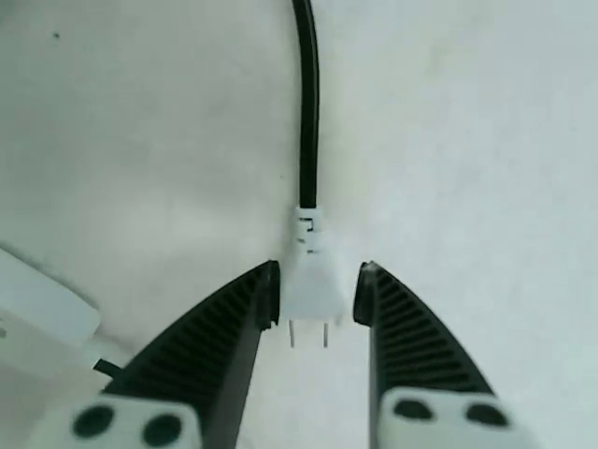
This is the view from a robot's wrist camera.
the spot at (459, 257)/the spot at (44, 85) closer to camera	The spot at (44, 85)
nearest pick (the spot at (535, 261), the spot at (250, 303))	The spot at (250, 303)
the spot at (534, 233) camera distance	14 centimetres
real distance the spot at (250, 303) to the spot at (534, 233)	10 centimetres
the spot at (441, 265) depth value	15 centimetres
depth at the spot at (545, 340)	16 centimetres
